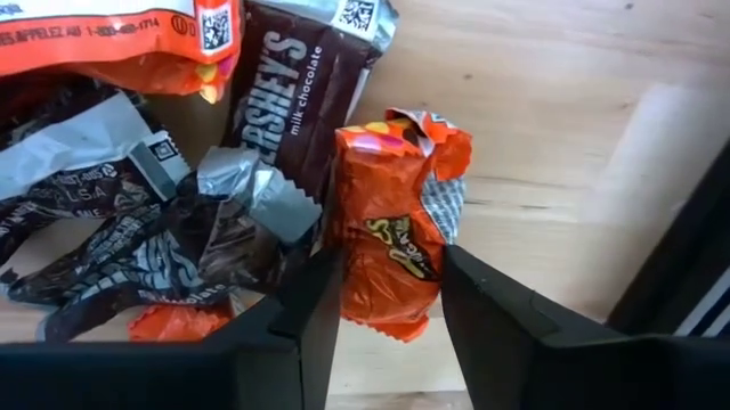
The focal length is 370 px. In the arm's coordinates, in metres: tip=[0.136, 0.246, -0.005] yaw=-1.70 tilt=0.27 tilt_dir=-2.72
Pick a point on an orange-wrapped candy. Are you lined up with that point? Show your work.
Orange-wrapped candy: pixel (394, 246)
Spot straight below the gripper: (400, 266)
Gap right in the image ≈ -0.005 m
Gap up in the image ≈ 0.014 m
Image right, in the arm's axes = (cos(yaw), sin(yaw)) = (cos(-1.70), sin(-1.70)) = (-0.129, -0.992)
Image up, in the arm's axes = (-sin(yaw), cos(yaw)) = (0.992, -0.129)
Move = gap right × image right + gap up × image up = -0.005 × (-0.129, -0.992) + 0.014 × (0.992, -0.129) = (0.015, 0.003) m
New position = tip + move = (0.136, 0.246) + (0.015, 0.003) = (0.151, 0.249) m
Distance to move = √(0.015² + 0.003²) = 0.015 m
Lined up (within 0.02 m)? 0.015 < 0.02, so yes
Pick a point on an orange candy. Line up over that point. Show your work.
Orange candy: pixel (354, 284)
Spot straight below the gripper: (400, 266)
Gap right in the image ≈ -0.015 m
Gap up in the image ≈ 0.003 m
Image right, in the arm's axes = (cos(yaw), sin(yaw)) = (cos(-1.70), sin(-1.70)) = (-0.129, -0.992)
Image up, in the arm's axes = (-sin(yaw), cos(yaw)) = (0.992, -0.129)
Move = gap right × image right + gap up × image up = -0.015 × (-0.129, -0.992) + 0.003 × (0.992, -0.129) = (0.005, 0.014) m
New position = tip + move = (0.136, 0.246) + (0.005, 0.014) = (0.141, 0.260) m
Distance to move = √(0.005² + 0.014²) = 0.015 m
Lined up before the move (within 0.02 m)? 0.015 < 0.02, so yes
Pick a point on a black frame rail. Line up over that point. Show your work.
Black frame rail: pixel (684, 284)
Spot straight below the gripper: (400, 266)
Gap right in the image ≈ 0.102 m
Gap up in the image ≈ -0.019 m
Image right, in the arm's axes = (cos(yaw), sin(yaw)) = (cos(-1.70), sin(-1.70)) = (-0.129, -0.992)
Image up, in the arm's axes = (-sin(yaw), cos(yaw)) = (0.992, -0.129)
Move = gap right × image right + gap up × image up = 0.102 × (-0.129, -0.992) + (-0.019) × (0.992, -0.129) = (-0.032, -0.099) m
New position = tip + move = (0.136, 0.246) + (-0.032, -0.099) = (0.104, 0.147) m
Distance to move = √((-0.032)² + (-0.099)²) = 0.104 m
Lined up before the move (within 0.02 m)? 0.104 ≥ 0.02, so no
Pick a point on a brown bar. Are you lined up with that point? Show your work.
Brown bar: pixel (298, 79)
Spot straight below the gripper: (400, 266)
Gap right in the image ≈ -0.024 m
Gap up in the image ≈ 0.055 m
Image right, in the arm's axes = (cos(yaw), sin(yaw)) = (cos(-1.70), sin(-1.70)) = (-0.129, -0.992)
Image up, in the arm's axes = (-sin(yaw), cos(yaw)) = (0.992, -0.129)
Move = gap right × image right + gap up × image up = -0.024 × (-0.129, -0.992) + 0.055 × (0.992, -0.129) = (0.058, 0.017) m
New position = tip + move = (0.136, 0.246) + (0.058, 0.017) = (0.194, 0.263) m
Distance to move = √(0.058² + 0.017²) = 0.060 m
Lined up (within 0.02 m)? 0.060 ≥ 0.02, so no
